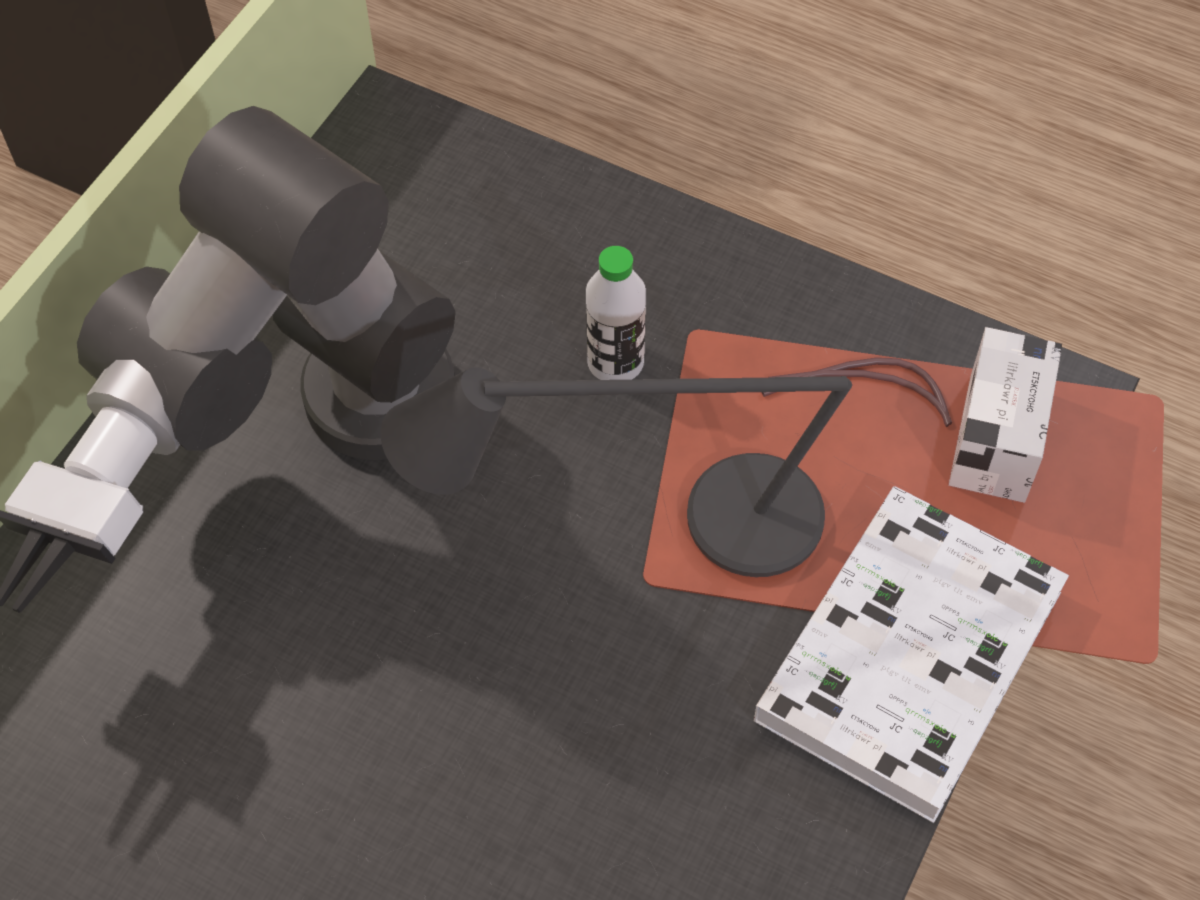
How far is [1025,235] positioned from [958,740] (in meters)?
1.411

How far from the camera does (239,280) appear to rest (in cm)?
141.5

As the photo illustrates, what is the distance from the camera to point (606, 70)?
292.9cm

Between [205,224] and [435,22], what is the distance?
167.3cm

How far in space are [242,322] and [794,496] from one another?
52.0 centimetres

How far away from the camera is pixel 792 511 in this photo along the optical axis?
163.6 cm

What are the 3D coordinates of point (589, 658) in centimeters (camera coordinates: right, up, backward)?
(-0.9, -18.1, -158.6)

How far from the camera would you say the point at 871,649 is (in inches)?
60.95

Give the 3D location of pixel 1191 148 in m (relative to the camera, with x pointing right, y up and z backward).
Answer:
(0.921, 0.470, -2.837)

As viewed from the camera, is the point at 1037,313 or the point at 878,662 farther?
the point at 1037,313

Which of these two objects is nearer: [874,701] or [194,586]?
[874,701]

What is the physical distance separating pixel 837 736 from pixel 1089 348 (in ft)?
4.283

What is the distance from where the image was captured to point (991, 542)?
160.1cm

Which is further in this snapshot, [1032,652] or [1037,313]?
[1037,313]

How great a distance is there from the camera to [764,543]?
1.619 metres

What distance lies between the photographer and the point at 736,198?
279.2cm

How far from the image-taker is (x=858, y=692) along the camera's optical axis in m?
1.528

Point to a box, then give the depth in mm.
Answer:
(1006,415), 1613 mm
